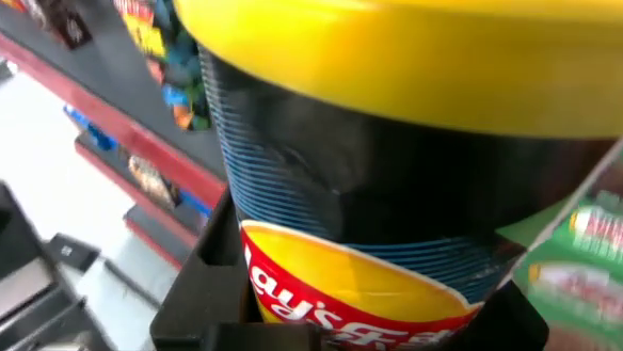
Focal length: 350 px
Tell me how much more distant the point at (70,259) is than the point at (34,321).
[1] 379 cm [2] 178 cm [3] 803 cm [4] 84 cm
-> 4
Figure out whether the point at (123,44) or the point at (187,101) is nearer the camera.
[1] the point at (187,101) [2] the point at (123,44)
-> 1
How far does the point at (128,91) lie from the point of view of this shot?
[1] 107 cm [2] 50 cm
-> 2
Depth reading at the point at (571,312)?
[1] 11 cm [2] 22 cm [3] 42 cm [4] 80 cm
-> 2
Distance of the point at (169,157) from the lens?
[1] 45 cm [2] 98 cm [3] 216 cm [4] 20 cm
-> 1
